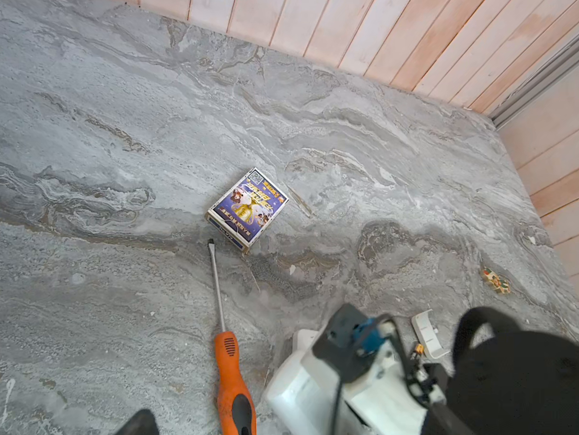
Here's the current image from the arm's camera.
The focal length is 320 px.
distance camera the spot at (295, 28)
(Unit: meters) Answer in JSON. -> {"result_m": 0.588}
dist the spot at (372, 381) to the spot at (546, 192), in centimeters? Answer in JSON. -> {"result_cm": 80.7}
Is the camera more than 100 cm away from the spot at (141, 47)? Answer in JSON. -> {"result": false}
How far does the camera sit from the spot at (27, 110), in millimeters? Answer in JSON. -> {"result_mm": 343}
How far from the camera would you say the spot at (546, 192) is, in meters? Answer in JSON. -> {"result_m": 0.754}
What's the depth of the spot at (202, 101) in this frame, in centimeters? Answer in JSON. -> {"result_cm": 44.7}
